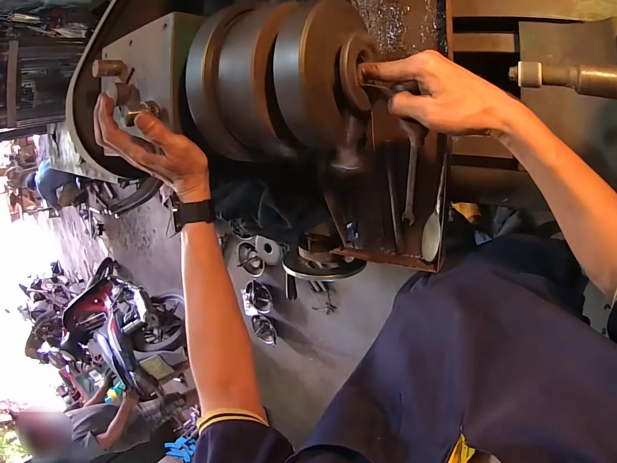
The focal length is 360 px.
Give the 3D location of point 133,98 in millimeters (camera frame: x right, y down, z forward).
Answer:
(-229, -159, 389)

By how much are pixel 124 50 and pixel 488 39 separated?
523 millimetres

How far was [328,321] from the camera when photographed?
5.683 feet

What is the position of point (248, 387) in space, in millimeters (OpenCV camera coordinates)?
(-69, 172, 362)

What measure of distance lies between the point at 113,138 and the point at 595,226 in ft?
1.503

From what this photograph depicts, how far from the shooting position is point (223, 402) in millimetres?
343

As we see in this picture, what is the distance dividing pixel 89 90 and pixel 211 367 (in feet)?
1.458

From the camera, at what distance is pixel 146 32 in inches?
13.87

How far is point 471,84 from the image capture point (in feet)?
0.819

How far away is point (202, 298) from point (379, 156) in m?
0.318

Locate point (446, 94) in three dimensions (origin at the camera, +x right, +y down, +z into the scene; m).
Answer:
(0.107, -0.107, 0.249)

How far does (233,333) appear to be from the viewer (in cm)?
37.4

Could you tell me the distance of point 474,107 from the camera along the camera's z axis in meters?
0.248

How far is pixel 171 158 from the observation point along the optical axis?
0.327 metres

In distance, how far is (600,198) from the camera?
0.741 feet

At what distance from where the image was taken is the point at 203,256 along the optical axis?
1.232 ft
